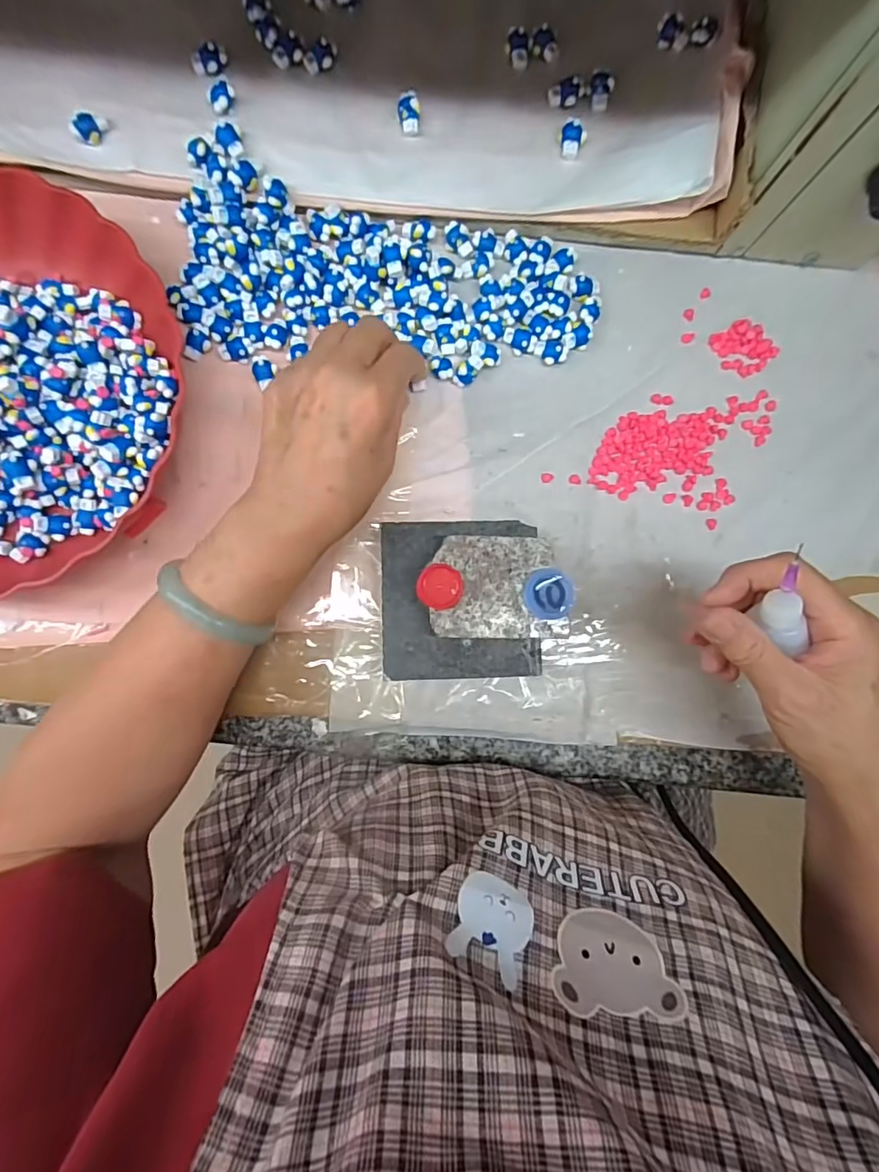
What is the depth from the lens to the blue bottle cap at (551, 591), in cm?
30.4
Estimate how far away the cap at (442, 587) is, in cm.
30.1
